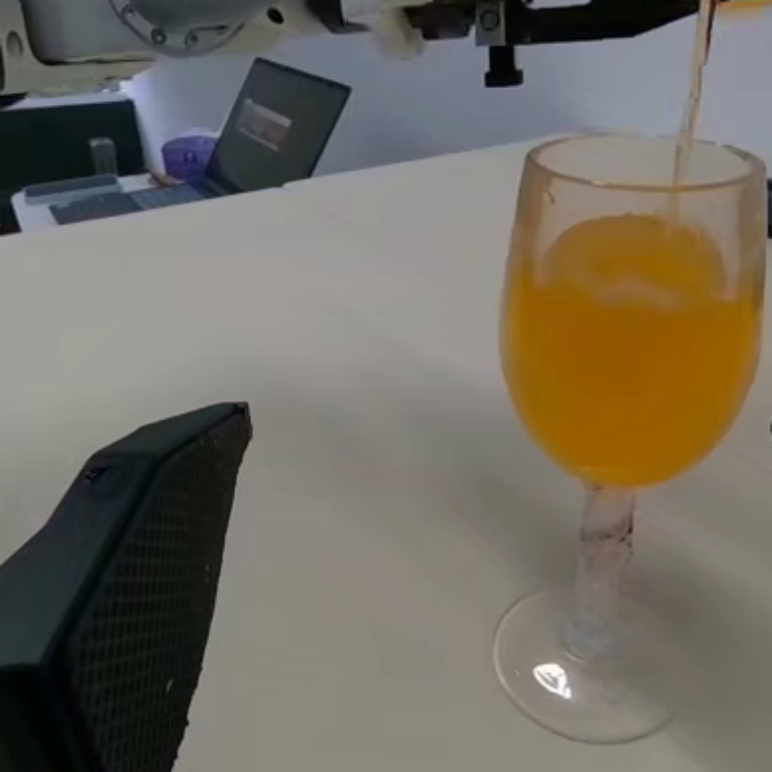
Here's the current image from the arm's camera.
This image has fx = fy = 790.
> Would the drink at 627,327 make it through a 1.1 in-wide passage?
No.
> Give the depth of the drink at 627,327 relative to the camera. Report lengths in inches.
7.5
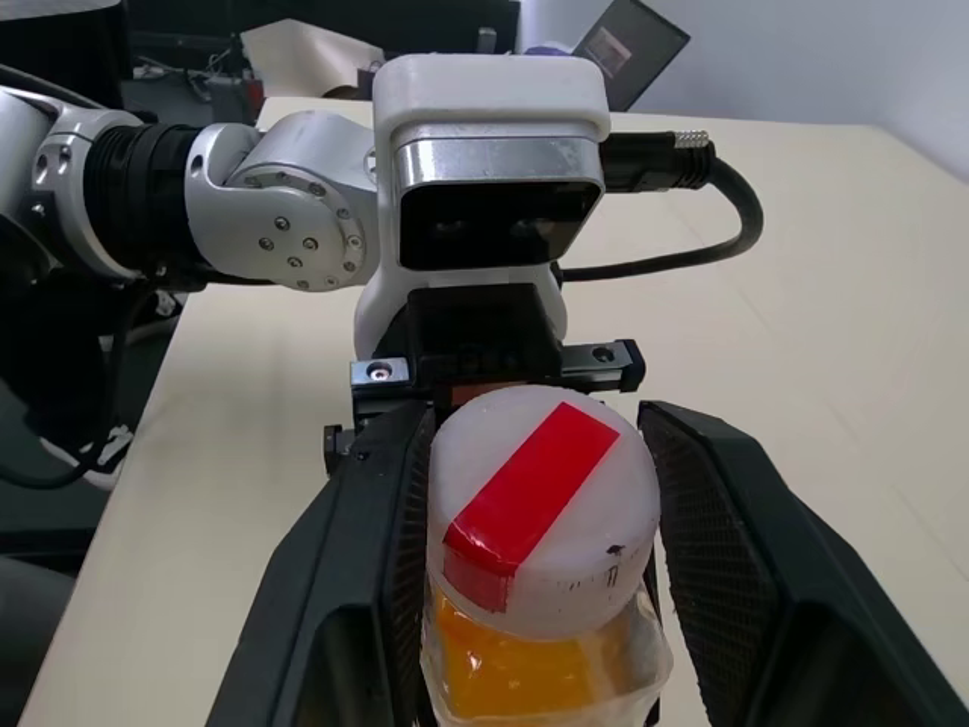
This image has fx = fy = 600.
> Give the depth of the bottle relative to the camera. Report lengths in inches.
3.4
